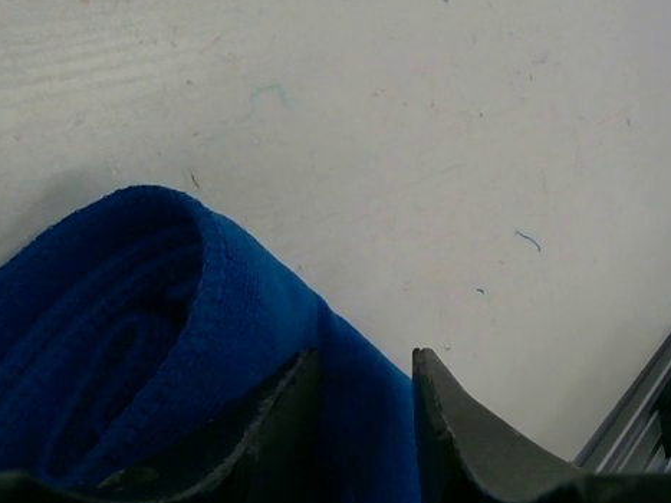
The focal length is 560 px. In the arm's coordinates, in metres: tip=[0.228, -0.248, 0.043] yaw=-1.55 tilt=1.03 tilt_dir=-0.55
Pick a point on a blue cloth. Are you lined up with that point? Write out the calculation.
Blue cloth: pixel (72, 368)
Spot straight below the gripper: (342, 351)
Error right in the picture ≈ -0.063 m
Error up in the picture ≈ 0.001 m
Picture right, in the arm's axes = (cos(yaw), sin(yaw)) = (cos(-1.55), sin(-1.55)) = (0.021, -1.000)
Picture up, in the arm's axes = (-sin(yaw), cos(yaw)) = (1.000, 0.021)
Move = error right × picture right + error up × picture up = -0.063 × (0.021, -1.000) + 0.001 × (1.000, 0.021) = (0.000, 0.063) m
Target = tip + move = (0.228, -0.248) + (0.000, 0.063) = (0.228, -0.185) m
Distance to move = √(0.000² + 0.063²) = 0.063 m
Lined up (within 0.02 m)? 0.063 ≥ 0.02, so no
